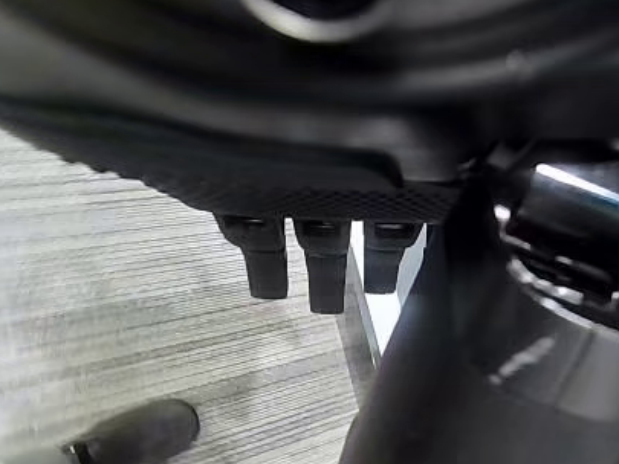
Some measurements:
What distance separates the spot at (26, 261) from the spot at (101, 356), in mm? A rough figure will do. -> That's roughly 134mm.
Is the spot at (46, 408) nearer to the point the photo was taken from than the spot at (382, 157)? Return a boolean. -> false
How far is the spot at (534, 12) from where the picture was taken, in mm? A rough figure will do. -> Depth: 48mm.
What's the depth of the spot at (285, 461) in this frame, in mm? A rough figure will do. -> Around 569mm.
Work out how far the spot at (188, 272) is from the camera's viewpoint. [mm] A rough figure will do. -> Looks like 612mm.
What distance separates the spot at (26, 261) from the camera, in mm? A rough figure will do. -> The depth is 581mm.
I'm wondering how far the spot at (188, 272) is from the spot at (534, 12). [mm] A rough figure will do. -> Estimated: 595mm.
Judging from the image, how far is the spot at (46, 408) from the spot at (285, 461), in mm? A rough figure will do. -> About 273mm, straight-line.
